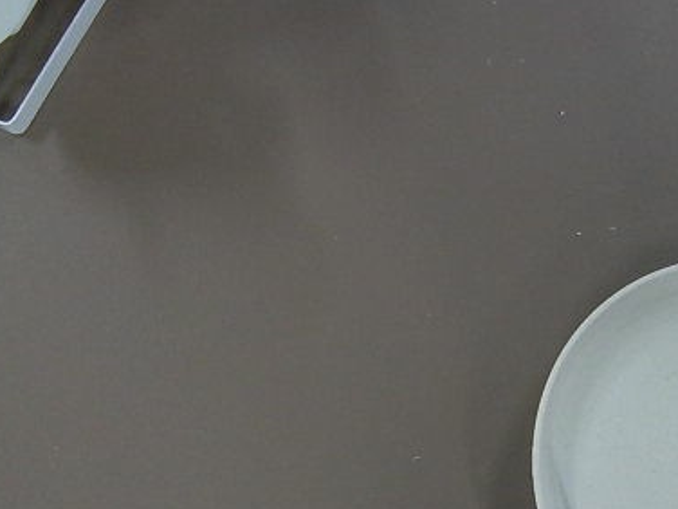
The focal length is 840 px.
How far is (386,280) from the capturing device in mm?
423

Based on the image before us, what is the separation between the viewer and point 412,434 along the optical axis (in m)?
0.41

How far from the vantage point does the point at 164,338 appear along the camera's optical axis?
423 mm

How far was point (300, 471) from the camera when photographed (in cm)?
40.5

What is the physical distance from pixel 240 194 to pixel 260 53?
3.04 inches

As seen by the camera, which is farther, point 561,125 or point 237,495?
point 561,125

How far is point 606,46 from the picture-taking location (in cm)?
44.4

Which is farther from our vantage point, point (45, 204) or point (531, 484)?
point (45, 204)

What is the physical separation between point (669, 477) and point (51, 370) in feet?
1.01

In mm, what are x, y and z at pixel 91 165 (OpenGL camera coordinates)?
(-126, 45, -444)

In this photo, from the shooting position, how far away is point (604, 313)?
39.3 centimetres

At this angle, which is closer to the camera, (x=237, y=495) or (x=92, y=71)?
(x=237, y=495)

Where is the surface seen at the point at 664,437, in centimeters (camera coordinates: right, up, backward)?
(15.9, -9.0, -39.6)

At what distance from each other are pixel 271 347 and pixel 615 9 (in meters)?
0.26

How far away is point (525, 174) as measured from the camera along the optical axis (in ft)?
1.42

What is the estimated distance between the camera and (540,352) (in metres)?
0.41

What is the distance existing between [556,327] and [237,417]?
165 millimetres

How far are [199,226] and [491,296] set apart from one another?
0.500 feet

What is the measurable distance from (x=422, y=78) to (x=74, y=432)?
0.820 ft

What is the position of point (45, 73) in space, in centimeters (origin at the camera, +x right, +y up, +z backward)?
(-14.9, 9.2, -44.6)

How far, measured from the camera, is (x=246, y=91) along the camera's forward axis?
448 millimetres
